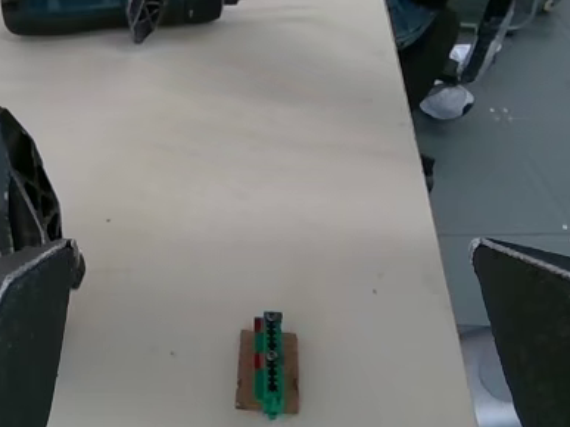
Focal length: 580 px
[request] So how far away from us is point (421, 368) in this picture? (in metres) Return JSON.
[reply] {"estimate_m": 0.278}
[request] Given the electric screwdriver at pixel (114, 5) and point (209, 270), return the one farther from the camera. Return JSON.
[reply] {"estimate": "electric screwdriver at pixel (114, 5)"}
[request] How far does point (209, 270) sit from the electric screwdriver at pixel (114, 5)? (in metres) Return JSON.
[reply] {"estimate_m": 0.249}
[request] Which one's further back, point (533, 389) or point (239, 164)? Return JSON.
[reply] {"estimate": "point (239, 164)"}
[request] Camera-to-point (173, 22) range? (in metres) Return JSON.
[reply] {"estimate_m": 0.460}
